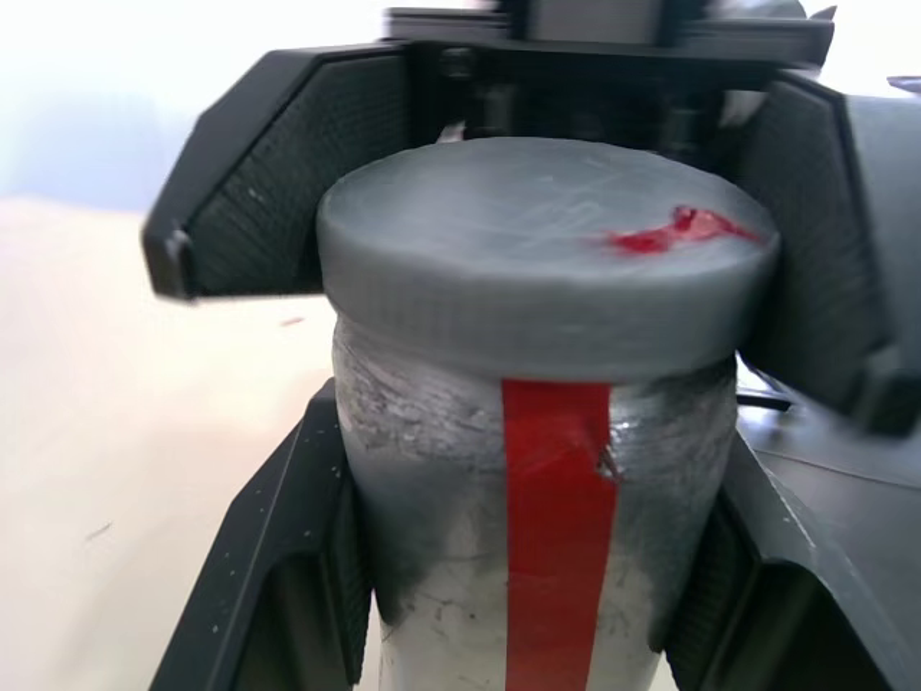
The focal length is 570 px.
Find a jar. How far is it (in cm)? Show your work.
Position in the image: (540, 563)
Opposite edges: (340, 414), (734, 414)
Apparent size = 734 - 340 = 394 px
Physical size ~ 4.3 cm
Depth = focal length * physical size / apparent size = 570 * 4.3 / 394 = 6.2 cm
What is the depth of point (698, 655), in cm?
6.5
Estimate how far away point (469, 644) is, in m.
0.067
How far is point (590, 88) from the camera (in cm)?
9.2
